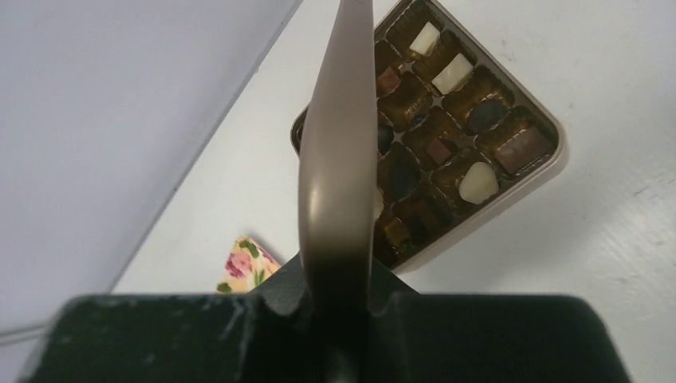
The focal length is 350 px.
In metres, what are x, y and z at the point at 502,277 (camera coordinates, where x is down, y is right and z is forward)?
(0.068, 0.136, 0.283)

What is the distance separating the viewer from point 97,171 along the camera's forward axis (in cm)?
49.5

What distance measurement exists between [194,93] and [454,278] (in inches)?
16.13

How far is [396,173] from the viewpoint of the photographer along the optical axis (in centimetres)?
29.6

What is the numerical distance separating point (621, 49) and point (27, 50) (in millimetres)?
527

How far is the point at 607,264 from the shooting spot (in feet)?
0.80

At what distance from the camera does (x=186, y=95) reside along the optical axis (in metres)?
0.47

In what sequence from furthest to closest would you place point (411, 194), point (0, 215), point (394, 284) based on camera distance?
point (0, 215) → point (411, 194) → point (394, 284)

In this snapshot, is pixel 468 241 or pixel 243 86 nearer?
pixel 468 241

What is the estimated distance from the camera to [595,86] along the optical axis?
9.97 inches

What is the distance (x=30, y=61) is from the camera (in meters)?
0.35

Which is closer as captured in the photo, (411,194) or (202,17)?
(411,194)

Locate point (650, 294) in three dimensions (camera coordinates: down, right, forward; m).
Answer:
(0.066, 0.209, 0.228)

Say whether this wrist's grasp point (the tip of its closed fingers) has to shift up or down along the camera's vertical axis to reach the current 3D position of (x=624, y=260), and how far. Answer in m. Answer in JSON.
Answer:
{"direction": "down", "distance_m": 0.028}

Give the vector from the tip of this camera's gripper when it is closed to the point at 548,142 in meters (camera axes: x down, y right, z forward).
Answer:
(-0.052, 0.139, 0.075)

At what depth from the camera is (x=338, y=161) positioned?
0.06 m

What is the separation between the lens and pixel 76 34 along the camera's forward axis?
1.159ft

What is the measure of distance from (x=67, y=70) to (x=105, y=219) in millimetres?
287

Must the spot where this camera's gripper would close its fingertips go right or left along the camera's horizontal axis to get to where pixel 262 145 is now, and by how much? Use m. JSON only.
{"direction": "left", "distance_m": 0.102}

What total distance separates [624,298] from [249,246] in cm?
38.9

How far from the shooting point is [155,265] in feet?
2.06

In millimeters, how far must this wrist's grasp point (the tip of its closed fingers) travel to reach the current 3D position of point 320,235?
88

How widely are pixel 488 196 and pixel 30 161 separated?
53.6 cm

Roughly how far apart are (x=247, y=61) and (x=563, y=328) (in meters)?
0.51

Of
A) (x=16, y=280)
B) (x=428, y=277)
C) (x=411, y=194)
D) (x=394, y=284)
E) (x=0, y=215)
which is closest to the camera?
(x=394, y=284)

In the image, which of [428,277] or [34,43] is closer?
[428,277]

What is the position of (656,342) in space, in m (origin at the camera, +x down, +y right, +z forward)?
(0.097, 0.210, 0.225)
